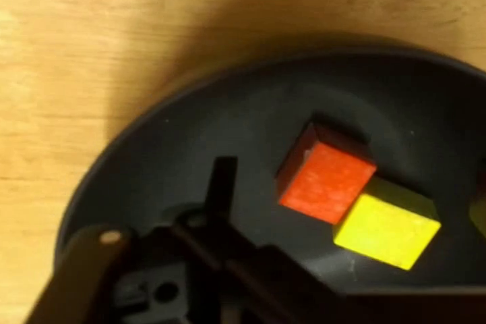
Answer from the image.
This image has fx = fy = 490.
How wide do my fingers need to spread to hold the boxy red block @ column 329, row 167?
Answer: Probably around 3.2 centimeters.
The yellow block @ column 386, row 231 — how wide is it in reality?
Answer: Around 3.7 centimeters, I'd say.
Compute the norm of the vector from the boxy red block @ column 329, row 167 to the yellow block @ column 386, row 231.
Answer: I'd say 4.1 centimeters.
